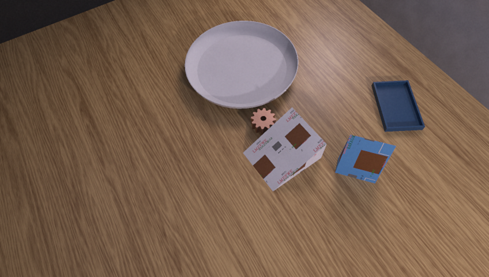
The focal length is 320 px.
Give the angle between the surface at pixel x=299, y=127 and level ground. 26 degrees
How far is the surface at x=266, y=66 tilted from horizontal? 0 degrees
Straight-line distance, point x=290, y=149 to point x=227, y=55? 30 centimetres
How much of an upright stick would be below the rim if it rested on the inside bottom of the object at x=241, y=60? 2 centimetres
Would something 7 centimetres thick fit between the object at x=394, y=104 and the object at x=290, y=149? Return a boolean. true
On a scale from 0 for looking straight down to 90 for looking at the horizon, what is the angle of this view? 29 degrees
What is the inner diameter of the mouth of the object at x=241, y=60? 25 centimetres
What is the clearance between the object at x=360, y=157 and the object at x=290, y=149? 3 centimetres
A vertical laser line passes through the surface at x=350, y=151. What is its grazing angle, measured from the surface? 17 degrees
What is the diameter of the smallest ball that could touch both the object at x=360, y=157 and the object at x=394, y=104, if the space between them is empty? 9 centimetres
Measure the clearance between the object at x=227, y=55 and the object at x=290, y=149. 5 centimetres
